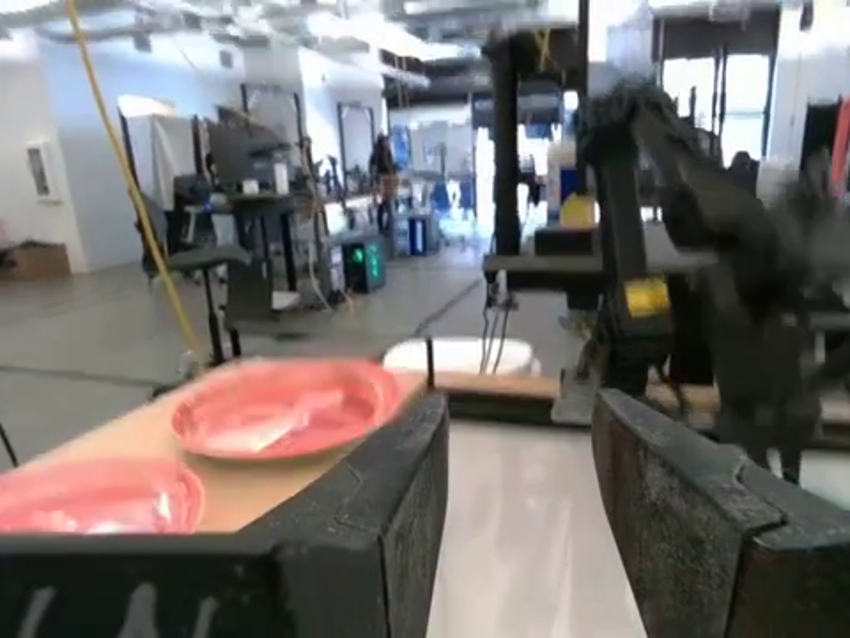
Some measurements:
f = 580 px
| horizontal and vertical gripper correction for the pink plate @ (107, 495) | left: 22.1cm / down: 15.1cm |
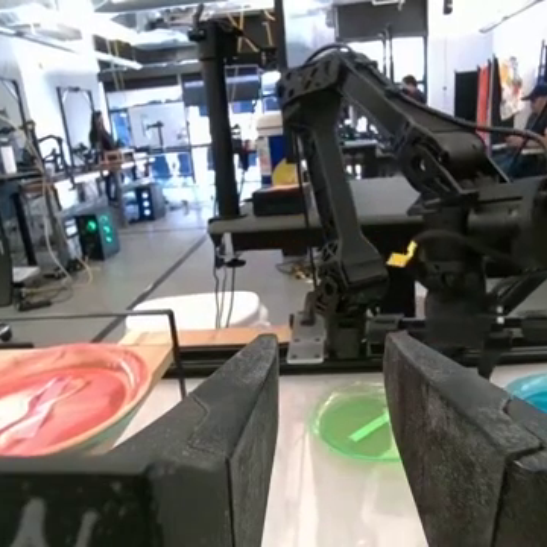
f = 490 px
| horizontal and vertical gripper correction for the orange plate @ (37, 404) | left: 19.5cm / down: 15.6cm |
